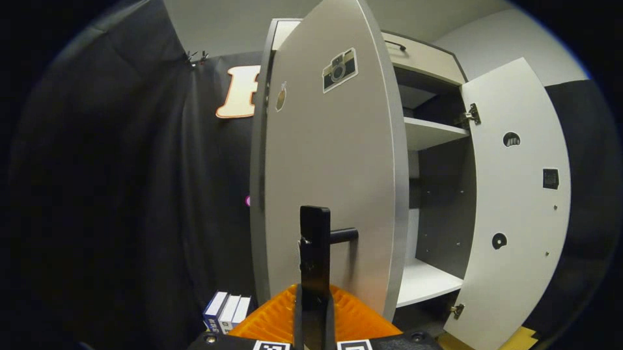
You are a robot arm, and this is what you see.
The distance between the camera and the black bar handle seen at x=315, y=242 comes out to 11.6 centimetres.
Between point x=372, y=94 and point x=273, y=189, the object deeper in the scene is point x=273, y=189.
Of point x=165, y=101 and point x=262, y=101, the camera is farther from point x=165, y=101.
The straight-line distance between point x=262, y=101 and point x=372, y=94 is 24.2 centimetres.
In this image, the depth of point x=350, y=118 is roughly 15.4 centimetres.
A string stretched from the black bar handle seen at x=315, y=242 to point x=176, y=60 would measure 90.8 centimetres.
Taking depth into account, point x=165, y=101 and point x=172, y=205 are 42.8 centimetres apart.
